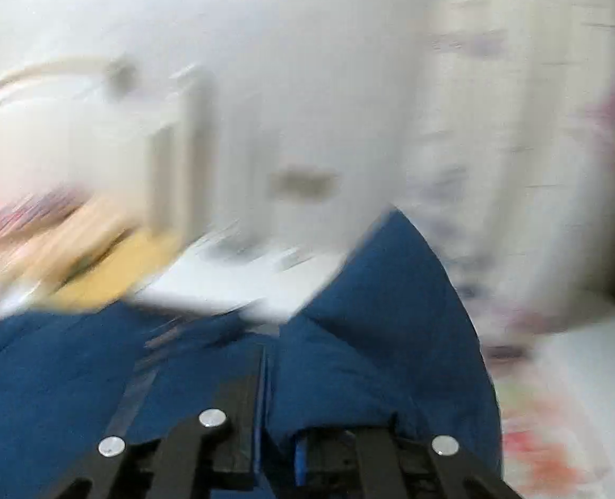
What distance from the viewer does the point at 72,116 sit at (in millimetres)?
904

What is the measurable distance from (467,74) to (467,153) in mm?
189

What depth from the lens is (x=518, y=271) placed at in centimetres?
32.9

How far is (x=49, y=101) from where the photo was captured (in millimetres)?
874

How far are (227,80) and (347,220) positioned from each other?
1.930 feet

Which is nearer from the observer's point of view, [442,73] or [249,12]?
[442,73]

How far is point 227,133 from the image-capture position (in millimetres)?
969

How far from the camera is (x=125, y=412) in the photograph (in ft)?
0.62

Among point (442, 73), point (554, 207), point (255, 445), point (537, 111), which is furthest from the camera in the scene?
point (442, 73)

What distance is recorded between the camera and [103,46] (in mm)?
843

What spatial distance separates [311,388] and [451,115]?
0.72m

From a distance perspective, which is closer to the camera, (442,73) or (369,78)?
(442,73)

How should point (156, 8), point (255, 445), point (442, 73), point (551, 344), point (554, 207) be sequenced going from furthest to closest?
1. point (156, 8)
2. point (442, 73)
3. point (551, 344)
4. point (554, 207)
5. point (255, 445)

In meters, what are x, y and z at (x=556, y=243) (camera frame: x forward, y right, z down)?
(0.285, 0.275, -0.013)

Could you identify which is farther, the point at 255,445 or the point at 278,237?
the point at 278,237

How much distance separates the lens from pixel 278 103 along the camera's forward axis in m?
0.93

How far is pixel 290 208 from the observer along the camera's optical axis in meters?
1.05

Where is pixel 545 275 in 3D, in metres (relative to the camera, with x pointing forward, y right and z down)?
(0.302, 0.273, 0.023)

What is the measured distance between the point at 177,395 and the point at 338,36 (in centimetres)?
100.5

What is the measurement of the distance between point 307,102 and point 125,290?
0.73 metres

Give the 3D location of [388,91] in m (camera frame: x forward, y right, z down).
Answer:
(0.899, 0.253, -0.483)

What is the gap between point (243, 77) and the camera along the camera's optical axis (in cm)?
90.2

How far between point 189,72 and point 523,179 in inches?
35.82
